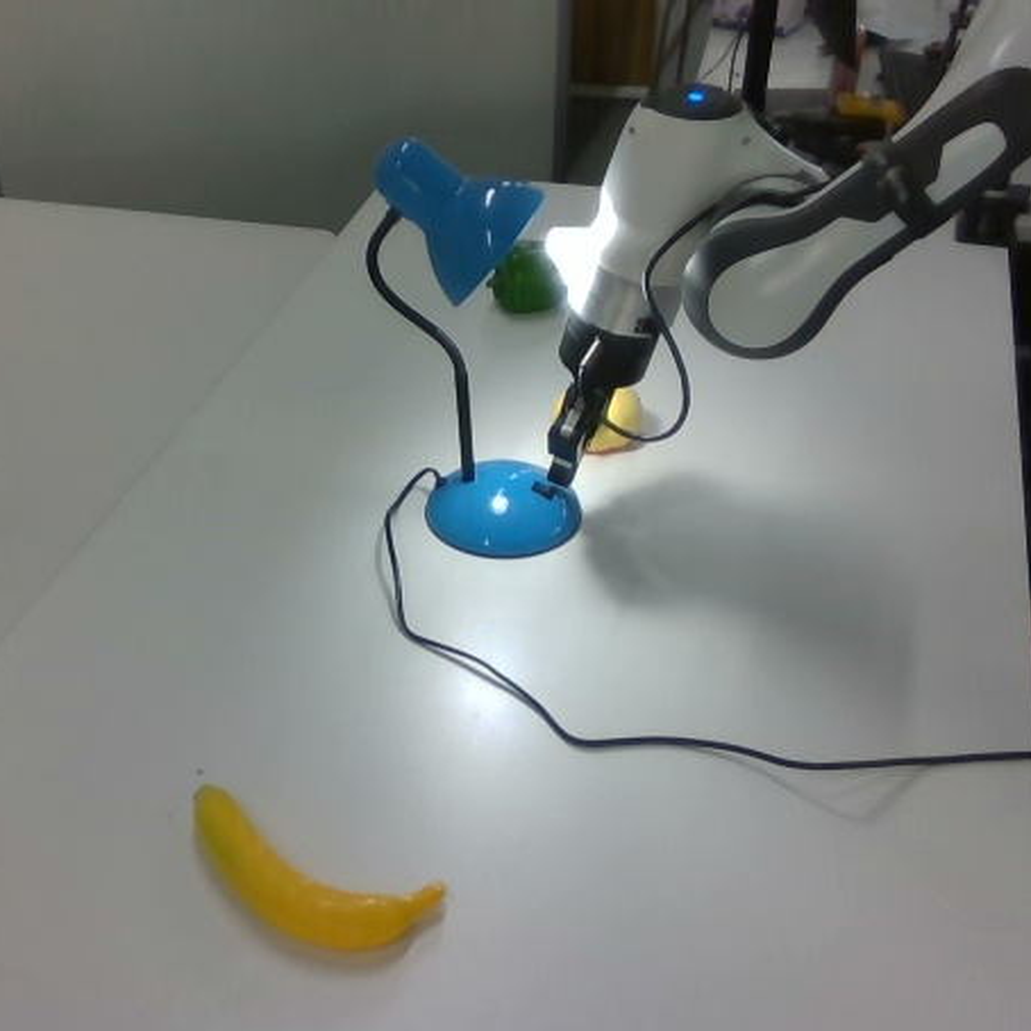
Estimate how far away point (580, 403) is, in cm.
112.3
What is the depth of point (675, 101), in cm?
97.4
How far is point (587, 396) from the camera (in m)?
1.12
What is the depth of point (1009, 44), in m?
0.84
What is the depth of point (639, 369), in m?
1.11
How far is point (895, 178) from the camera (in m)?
0.87
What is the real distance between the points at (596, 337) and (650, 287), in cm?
6.6
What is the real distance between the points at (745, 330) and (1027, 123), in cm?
20.7
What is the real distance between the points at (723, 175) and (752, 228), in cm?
8.4
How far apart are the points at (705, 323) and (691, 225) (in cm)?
9.2
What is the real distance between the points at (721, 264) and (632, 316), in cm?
13.3
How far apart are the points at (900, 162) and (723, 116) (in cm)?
14.1
